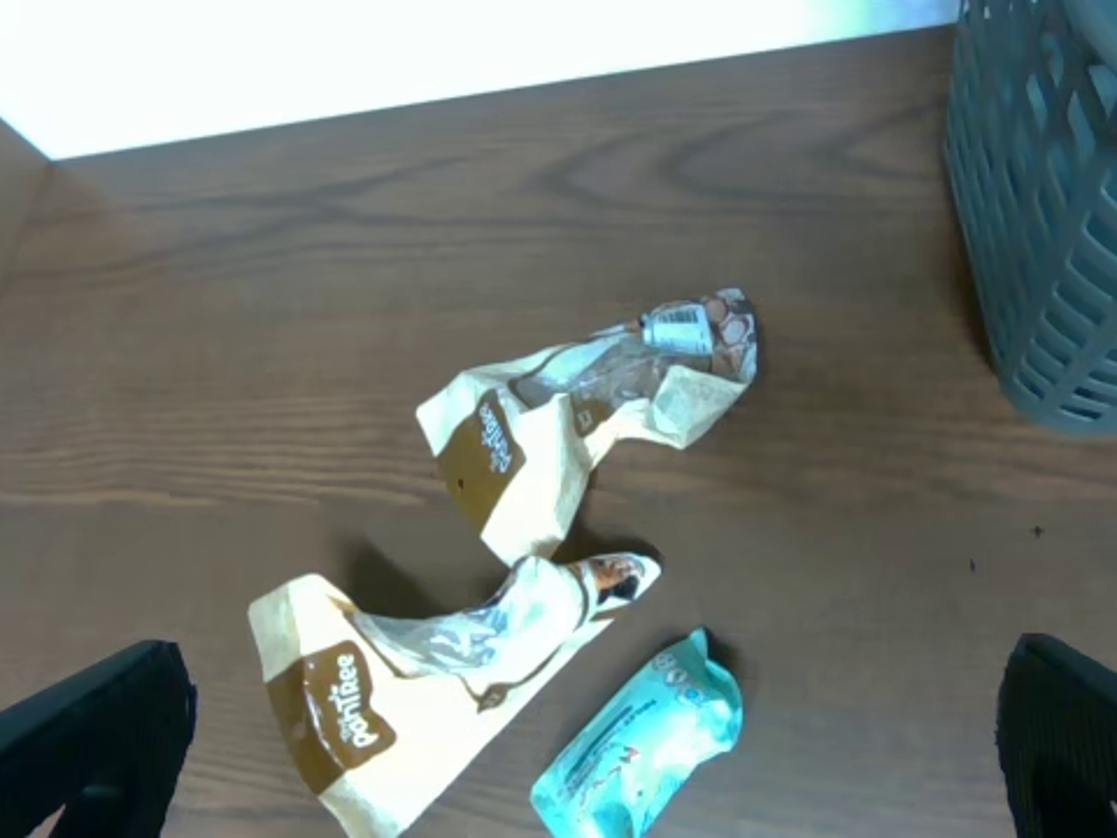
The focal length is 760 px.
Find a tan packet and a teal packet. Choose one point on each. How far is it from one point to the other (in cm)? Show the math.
Tan packet: at (529, 417), depth ≈ 42.7 cm
Teal packet: at (669, 722), depth ≈ 35.6 cm
Gap in the image plane ≈ 15.9 cm
Depth gap = 42.7 - 35.6 = 7.1 cm
Total distance = sqrt(gap in the image plane^2 + depth gap^2) = sqrt(15.9^2 + 7.1^2) = 17.4 cm
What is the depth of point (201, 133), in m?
0.69
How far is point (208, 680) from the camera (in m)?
0.48
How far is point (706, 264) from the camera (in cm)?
50.5
